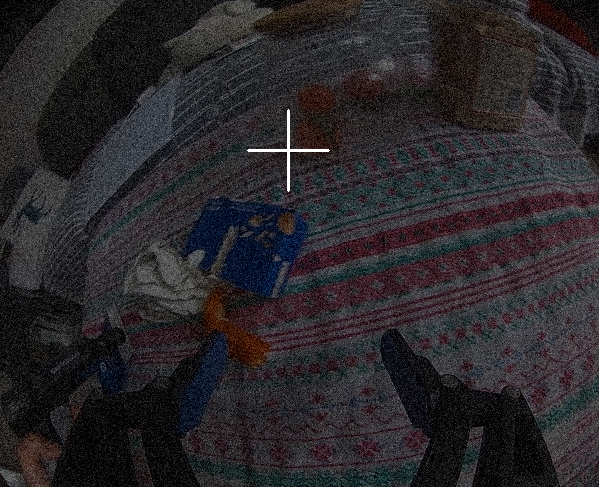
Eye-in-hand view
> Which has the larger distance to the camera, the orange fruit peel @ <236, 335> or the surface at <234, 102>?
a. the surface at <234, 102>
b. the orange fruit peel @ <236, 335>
a
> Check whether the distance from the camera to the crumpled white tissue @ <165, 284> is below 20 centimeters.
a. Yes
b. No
a
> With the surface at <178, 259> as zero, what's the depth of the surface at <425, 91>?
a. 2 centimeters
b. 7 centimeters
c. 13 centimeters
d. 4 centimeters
d
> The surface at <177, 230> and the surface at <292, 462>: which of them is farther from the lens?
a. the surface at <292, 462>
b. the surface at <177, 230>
b
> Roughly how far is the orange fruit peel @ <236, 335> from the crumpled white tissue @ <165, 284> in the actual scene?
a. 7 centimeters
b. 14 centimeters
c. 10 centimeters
a
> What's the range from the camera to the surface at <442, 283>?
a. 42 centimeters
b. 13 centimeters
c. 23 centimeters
b
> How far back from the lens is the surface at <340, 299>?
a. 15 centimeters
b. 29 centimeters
a
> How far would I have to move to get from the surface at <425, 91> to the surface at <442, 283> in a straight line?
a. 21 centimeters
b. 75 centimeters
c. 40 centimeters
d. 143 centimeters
a
